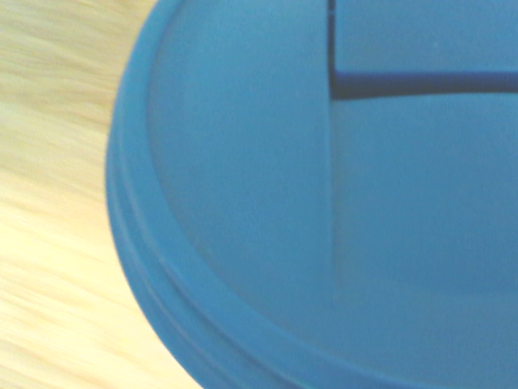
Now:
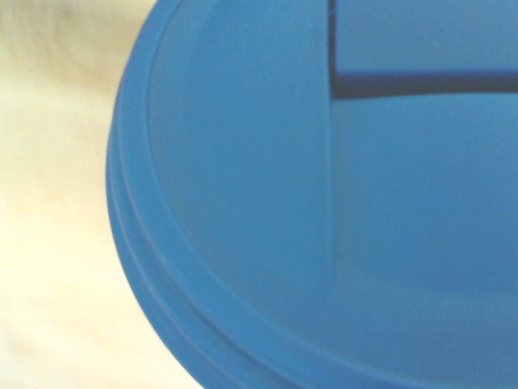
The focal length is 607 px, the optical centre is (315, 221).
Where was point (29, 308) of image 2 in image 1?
[127, 311]
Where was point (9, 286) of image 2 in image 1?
[116, 290]
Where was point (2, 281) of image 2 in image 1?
[111, 284]
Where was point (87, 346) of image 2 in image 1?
[168, 355]
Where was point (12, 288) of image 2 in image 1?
[118, 292]
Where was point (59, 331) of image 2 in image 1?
[147, 336]
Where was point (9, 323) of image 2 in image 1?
[107, 321]
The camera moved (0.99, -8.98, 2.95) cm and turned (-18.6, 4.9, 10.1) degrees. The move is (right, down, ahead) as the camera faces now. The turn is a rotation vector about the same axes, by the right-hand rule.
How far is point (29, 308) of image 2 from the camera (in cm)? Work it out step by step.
Match in image 1: (127, 311)
Lens distortion: small
Corrected for the turn = (127, 311) rotated by (18.6, -4.9, -10.1) degrees = (71, 150)
Disparity in y = 150 - 308 = -158 px
Pixels from centre = 150 - 221 = -71 px
Depth = (focal length × move down - pixels from centre × move ahead) / disparity = (607 × (-8.98) - (-71) × 2.95) / (-158) = (-5450.86 - (-209.45)) / (-158) = -5241.41 / (-158) = 33.2 cm
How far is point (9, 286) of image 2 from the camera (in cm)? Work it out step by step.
Match in image 1: (116, 290)
Lens distortion: small
Corrected for the turn = (116, 290) rotated by (18.6, -4.9, -10.1) degrees = (53, 131)
Disparity in y = 131 - 286 = -155 px
Pixels from centre = 131 - 221 = -90 px
Depth = (focal length × move down - pixels from centre × move ahead) / disparity = (607 × (-8.98) - (-90) × 2.95) / (-155) = (-5450.86 - (-265.5)) / (-155) = -5185.36 / (-155) = 33.5 cm
